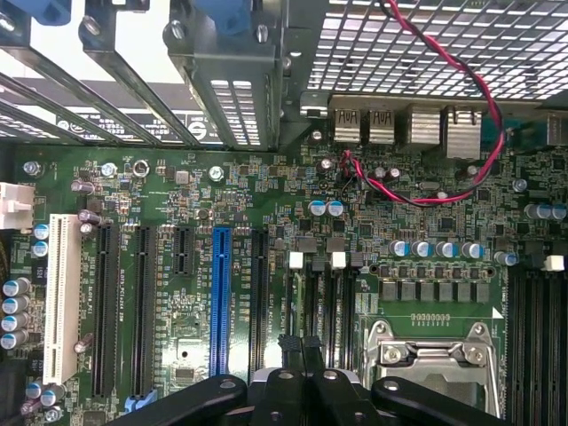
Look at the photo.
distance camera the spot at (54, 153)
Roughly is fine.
About 189 millimeters.
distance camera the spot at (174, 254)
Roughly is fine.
About 185 millimeters.
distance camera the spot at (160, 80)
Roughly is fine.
About 103 millimeters.
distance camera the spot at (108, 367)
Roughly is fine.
About 186 millimeters.
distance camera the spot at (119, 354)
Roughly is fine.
About 187 millimeters.
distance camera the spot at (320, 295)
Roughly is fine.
About 190 millimeters.
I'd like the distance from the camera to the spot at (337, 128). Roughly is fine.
About 178 millimeters.
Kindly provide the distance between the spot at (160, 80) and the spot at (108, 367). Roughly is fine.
About 158 millimeters.
